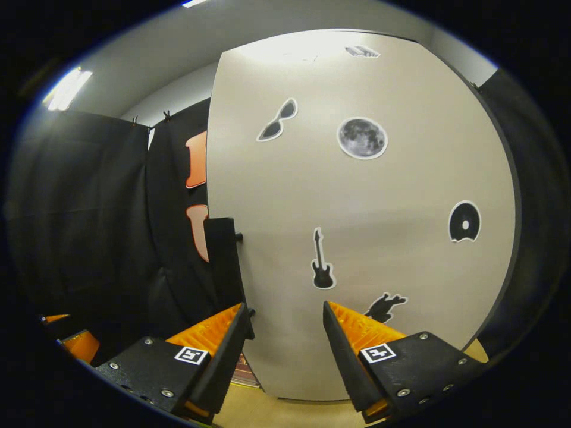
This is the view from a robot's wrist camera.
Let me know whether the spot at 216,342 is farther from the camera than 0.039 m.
Yes.

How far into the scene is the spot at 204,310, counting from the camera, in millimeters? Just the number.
655

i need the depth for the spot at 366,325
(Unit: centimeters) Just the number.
9.2

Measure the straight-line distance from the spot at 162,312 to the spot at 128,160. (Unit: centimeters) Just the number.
86.1

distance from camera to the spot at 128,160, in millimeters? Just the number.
663

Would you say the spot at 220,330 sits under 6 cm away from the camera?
No.

